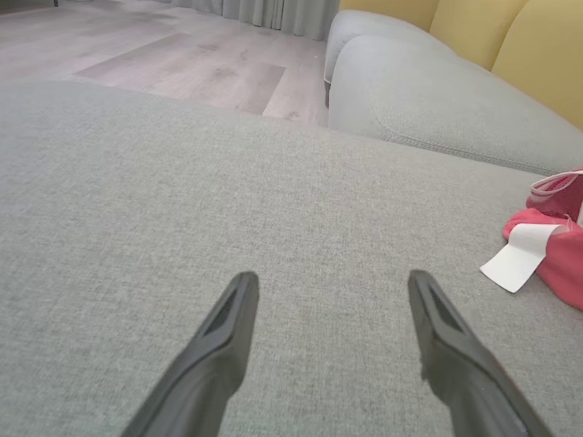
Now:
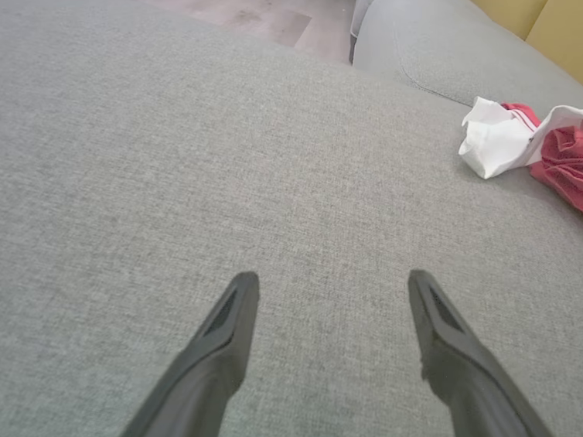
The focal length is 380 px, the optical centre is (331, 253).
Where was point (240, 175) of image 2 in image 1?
[216, 278]
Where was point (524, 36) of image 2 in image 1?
[490, 67]
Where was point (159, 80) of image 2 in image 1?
[131, 180]
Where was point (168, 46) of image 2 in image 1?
[140, 137]
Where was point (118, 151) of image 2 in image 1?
[89, 270]
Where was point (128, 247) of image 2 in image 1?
[102, 383]
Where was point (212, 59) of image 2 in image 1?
[184, 146]
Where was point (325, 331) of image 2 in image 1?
out of view
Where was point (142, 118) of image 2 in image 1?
[114, 227]
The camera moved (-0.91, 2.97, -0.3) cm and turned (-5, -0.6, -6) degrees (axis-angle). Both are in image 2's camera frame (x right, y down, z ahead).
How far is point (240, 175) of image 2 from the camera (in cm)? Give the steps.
In image 1: (216, 278)
Lens distortion: small
Corrected for the turn = (216, 278) rotated by (5, 0.6, 6) degrees = (220, 233)
Disparity in y = 233 - 175 = 58 px
Pixels from centre = 233 - 253 = -20 px
Depth = (focal length * move down - pixels from centre * move ahead) / disparity = (380 * 2.97 - (-20) * (-0.3)) / 58 = (1128.6 - 6) / 58 = 1122.6 / 58 = 19.4 cm
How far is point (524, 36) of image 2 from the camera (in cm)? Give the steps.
In image 1: (490, 67)
Lens distortion: small
Corrected for the turn = (490, 67) rotated by (5, 0.6, 6) degrees = (524, 42)
Disparity in y = 42 - 36 = 6 px, too small to triangulate
Depth ≈ 147.1 cm
